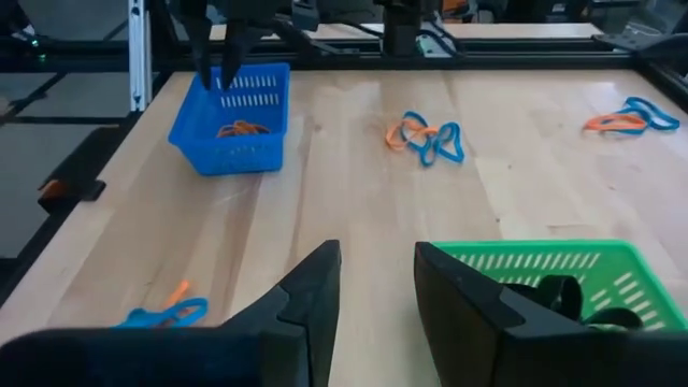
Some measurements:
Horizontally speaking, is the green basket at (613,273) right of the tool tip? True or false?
true
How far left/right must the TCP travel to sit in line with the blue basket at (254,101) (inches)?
left by 5.2 in
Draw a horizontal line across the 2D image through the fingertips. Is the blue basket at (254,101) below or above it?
above
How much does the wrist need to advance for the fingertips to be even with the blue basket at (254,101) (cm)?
approximately 37.5 cm
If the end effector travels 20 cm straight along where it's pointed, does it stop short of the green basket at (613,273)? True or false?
false
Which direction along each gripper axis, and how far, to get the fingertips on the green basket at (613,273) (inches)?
right by 7.1 in; down by 3.3 in; forward by 4.6 in
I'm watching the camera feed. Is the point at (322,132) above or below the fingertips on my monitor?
above
